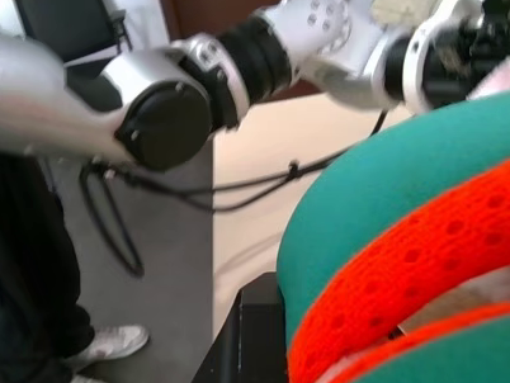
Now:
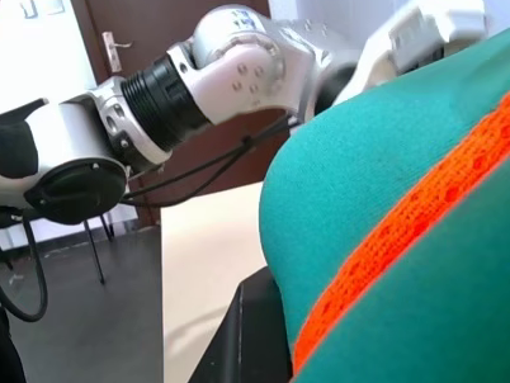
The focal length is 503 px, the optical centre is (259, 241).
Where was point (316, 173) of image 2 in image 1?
moved
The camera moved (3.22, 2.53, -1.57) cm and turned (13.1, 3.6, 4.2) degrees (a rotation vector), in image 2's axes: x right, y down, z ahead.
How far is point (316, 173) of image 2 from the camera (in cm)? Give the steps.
Same point in image 1: it moved, so can't triangulate
Depth by eye ≈ 7.3 cm
